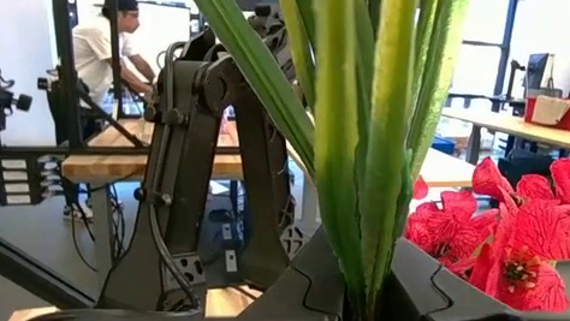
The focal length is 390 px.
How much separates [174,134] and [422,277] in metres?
0.27

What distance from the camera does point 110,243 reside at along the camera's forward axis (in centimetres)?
140.4

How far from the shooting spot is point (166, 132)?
1.008ft

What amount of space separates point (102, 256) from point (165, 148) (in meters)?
1.29

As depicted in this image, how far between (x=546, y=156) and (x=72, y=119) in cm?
339.3

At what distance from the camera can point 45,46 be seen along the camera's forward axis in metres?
3.58

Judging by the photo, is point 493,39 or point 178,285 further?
point 493,39

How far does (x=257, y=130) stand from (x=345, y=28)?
1.100ft

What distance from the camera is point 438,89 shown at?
75 millimetres

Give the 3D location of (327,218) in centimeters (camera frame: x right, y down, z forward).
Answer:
(0.8, 1.1, 7.5)

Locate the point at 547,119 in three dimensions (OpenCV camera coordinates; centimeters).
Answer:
(184.1, -28.9, 257.2)

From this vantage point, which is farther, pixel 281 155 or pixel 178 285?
pixel 281 155

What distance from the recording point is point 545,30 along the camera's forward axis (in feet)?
13.96

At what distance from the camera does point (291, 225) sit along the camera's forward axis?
456 mm

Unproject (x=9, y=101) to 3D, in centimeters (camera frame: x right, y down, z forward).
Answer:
(-98.7, -21.1, 149.8)

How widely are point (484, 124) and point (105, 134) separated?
244.9 cm

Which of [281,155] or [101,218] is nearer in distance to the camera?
[281,155]

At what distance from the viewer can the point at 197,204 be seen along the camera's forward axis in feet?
1.05

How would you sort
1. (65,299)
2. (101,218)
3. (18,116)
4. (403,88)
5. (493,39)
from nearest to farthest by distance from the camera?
(403,88)
(65,299)
(101,218)
(18,116)
(493,39)

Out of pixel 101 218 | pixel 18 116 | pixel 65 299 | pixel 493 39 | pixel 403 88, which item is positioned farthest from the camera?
pixel 493 39

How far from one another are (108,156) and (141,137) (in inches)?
7.60

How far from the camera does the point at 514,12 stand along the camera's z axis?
14.499ft

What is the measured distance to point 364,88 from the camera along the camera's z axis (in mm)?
72
